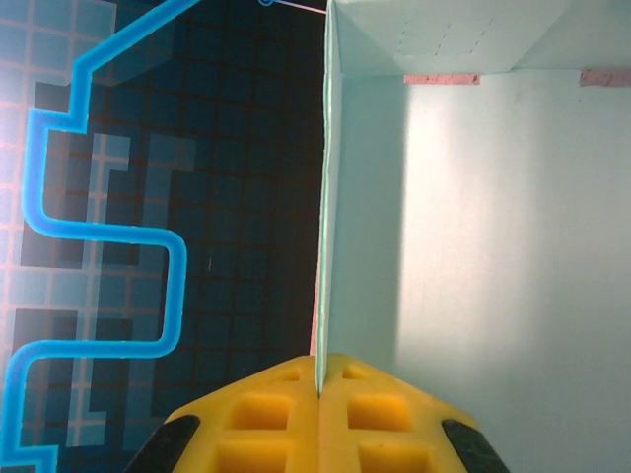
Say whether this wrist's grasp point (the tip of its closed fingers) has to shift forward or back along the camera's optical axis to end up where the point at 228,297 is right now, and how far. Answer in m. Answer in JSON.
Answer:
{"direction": "forward", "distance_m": 0.317}

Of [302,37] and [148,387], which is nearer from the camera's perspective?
[148,387]

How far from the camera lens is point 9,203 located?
0.35m

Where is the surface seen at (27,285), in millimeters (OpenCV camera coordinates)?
(-273, 47, 359)

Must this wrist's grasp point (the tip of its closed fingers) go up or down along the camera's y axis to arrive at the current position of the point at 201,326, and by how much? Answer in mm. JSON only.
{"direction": "down", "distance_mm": 61}

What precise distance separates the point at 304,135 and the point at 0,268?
0.32 metres

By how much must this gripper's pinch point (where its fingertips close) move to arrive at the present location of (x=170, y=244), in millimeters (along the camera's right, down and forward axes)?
(-151, -25, 300)

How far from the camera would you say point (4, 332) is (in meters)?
0.35

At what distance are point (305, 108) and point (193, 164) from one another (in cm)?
13.6

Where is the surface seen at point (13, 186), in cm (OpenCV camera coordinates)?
(-28.2, -4.6, 35.4)

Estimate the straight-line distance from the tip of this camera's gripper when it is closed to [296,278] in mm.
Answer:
337

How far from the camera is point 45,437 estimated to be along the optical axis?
36.6 cm

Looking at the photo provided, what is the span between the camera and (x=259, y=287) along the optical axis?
0.42 m

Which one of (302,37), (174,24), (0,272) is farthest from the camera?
(302,37)

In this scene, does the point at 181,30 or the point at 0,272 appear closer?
the point at 0,272

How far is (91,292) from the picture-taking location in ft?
1.23

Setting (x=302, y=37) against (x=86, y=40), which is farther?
(x=302, y=37)

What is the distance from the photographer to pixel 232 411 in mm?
67

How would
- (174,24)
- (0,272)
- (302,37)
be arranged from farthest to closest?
(302,37) > (174,24) > (0,272)

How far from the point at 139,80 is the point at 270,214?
0.616 feet

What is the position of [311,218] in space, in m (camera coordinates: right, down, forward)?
(-0.005, -0.020, 0.431)

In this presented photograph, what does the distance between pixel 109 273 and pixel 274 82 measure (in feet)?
0.86

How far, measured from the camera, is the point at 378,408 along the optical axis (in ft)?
0.23

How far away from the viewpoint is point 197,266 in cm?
40.1

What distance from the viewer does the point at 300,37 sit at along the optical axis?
423 millimetres

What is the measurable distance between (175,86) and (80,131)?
0.333 ft

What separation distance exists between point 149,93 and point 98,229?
14.5 centimetres
